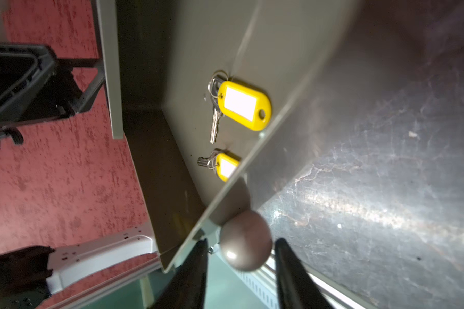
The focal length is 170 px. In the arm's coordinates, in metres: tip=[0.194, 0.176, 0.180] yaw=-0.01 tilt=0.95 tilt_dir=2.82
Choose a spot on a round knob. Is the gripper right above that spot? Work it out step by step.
Round knob: at (246, 241)
Going straight down, the gripper lands at: (362, 180)
Gap right in the picture ≈ 0.011 m, after correcting for the viewing angle (in raw pixels, the point is left of the landing spot)
Gap up in the picture ≈ 0.014 m, after correcting for the viewing angle (in raw pixels, the point is below the landing spot)
Picture right, in the arm's axes = (cos(yaw), sin(yaw)) = (cos(-0.01), sin(-0.01)) = (1.000, -0.010)
Picture up, in the arm's axes = (-sin(yaw), cos(yaw)) = (0.010, 1.000)
Move = gap right × picture right + gap up × picture up = 0.011 × (1.000, -0.010) + 0.014 × (0.010, 1.000) = (0.011, 0.014) m
New position = tip + move = (0.194, 0.176) + (0.011, 0.014) = (0.205, 0.190) m
Length of the move = √(0.011² + 0.014²) = 0.018 m
Lined up (within 0.02 m)? 0.018 < 0.02, so yes
